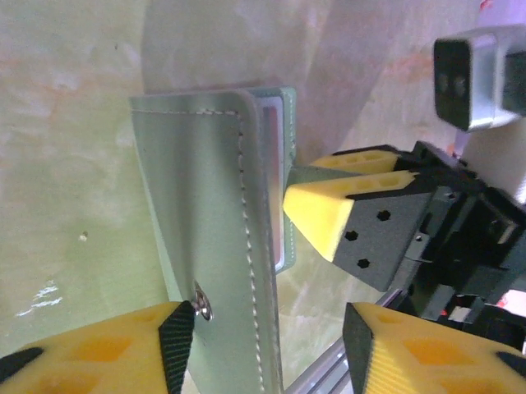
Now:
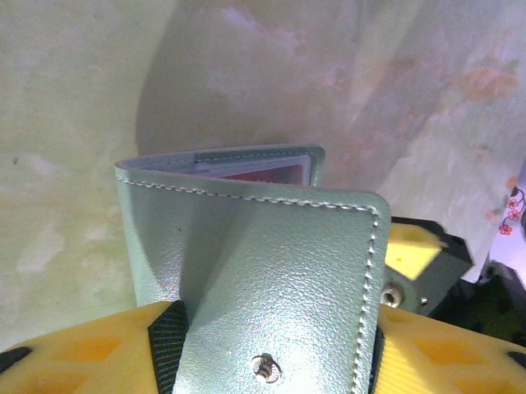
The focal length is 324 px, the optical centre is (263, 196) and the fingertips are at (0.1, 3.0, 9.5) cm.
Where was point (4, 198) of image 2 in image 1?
[109, 76]
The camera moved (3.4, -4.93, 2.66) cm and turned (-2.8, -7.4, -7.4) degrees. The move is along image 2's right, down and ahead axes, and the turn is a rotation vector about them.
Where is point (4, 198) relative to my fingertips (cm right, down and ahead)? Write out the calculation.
Match in image 1: (109, 76)
Lens distortion: small
With the camera's turn undone = (109, 76) rotated by (2.8, 7.4, 7.4) degrees = (172, 48)
Parallax in x = 172 − 4 = 168 px
Pixels from centre = 172 − 263 = -91 px
Depth = (focal length × move right − pixels from centre × move ahead) ÷ parallax = (324 × 3.4 − (-91) × 2.66) ÷ 168 = (1101.6 − (-242.06)) ÷ 168 = 1343.66 ÷ 168 = 8.0 cm
Right of the camera = (x − centre x) × depth ÷ focal length = (4 − 263) × 8.0 ÷ 324 = -6.4 cm
Down from the camera = (y − centre y) × depth ÷ focal length = (198 − 196) × 8.0 ÷ 324 = 0.0 cm
Offset = (right, down, depth) − fingertips = (-6.4, 0.0, 8.0) − (0.1, 3.0, 9.5) = (-6.5, -3.0, -1.5) cm
Is that point where the fingertips would close? no
